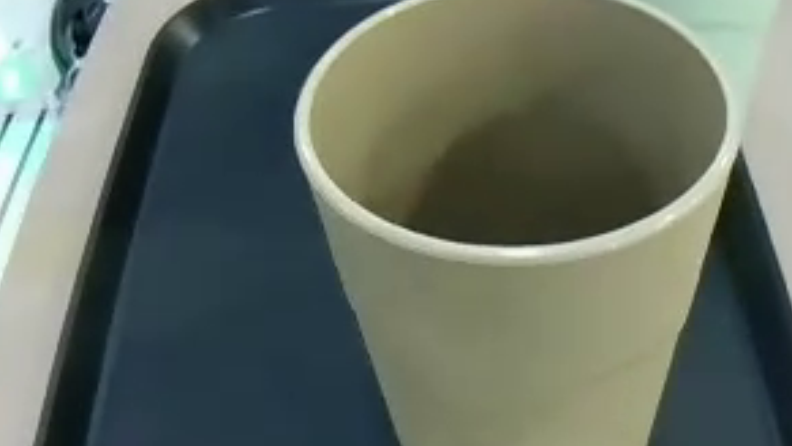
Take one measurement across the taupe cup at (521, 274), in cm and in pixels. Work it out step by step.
True span ≈ 7.4 cm
Edge pixels: (362, 331), (716, 206)
Span in pixels = √((716 - 362)² + (331 - 206)²) = 375 px
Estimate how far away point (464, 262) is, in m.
0.16
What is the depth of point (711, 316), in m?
0.35
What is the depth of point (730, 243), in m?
0.37
